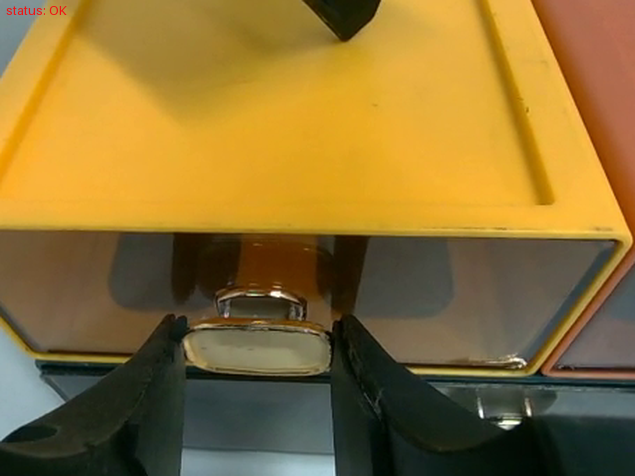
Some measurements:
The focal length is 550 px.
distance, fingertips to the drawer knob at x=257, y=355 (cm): 2
